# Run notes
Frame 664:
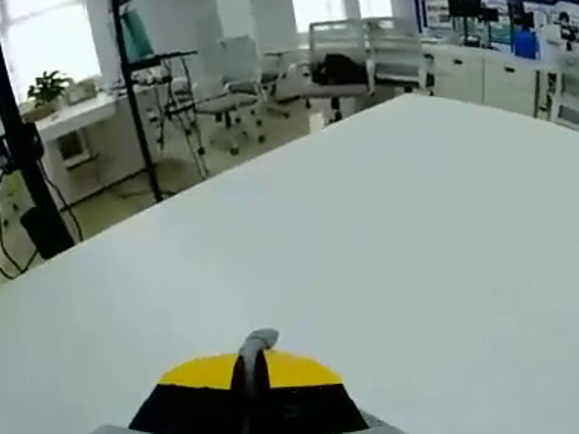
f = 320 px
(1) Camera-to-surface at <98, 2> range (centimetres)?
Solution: 303.5 centimetres
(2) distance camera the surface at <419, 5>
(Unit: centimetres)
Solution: 566.6 centimetres
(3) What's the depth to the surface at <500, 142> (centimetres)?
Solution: 42.0 centimetres
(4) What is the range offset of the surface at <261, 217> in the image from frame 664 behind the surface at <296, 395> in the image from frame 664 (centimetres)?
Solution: 22.4 centimetres
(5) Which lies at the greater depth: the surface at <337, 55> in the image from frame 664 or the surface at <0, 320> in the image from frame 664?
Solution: the surface at <337, 55> in the image from frame 664
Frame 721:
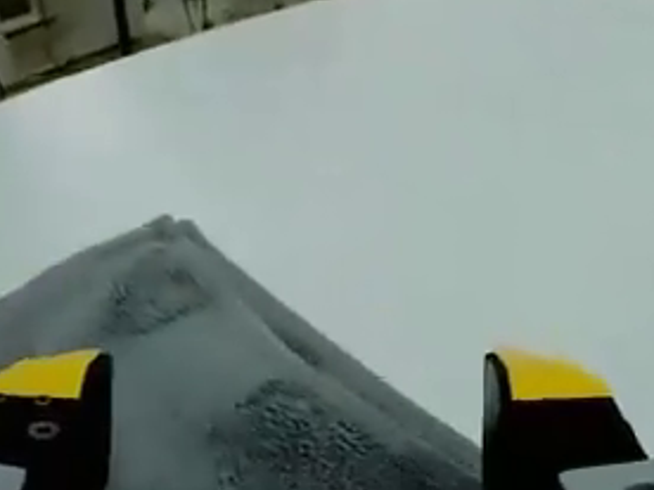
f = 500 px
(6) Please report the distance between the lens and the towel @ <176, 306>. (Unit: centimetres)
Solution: 18.7 centimetres
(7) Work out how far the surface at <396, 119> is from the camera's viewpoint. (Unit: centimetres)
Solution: 28.8 centimetres
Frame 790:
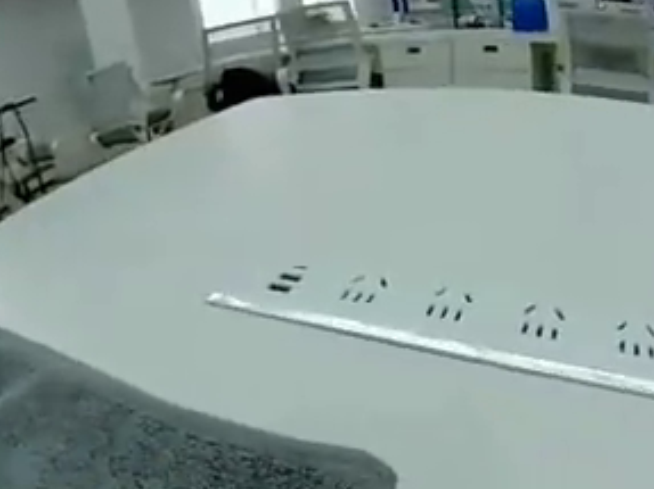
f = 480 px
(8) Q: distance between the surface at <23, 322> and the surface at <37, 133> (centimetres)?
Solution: 474.0 centimetres
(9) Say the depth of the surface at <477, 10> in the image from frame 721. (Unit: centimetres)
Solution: 44.8 centimetres
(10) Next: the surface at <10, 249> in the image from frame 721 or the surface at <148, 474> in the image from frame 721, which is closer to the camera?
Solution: the surface at <148, 474> in the image from frame 721
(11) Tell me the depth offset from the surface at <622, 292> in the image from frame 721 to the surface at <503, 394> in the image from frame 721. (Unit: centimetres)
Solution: -8.3 centimetres
